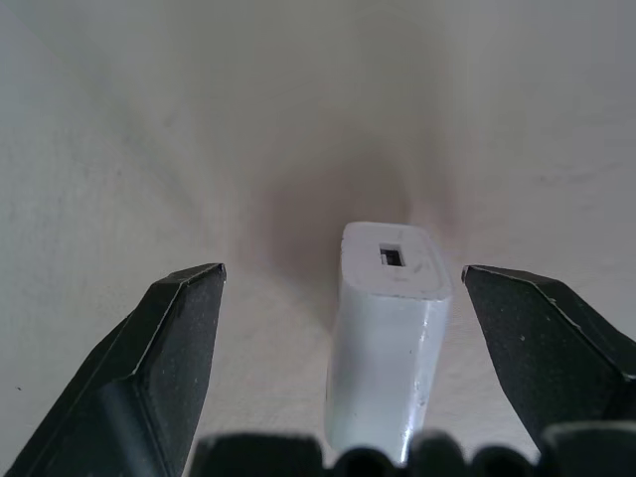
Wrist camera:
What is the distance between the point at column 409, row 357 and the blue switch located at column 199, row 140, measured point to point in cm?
not in view
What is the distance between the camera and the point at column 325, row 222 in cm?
11.1 centimetres
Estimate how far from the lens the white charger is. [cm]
7.8 centimetres
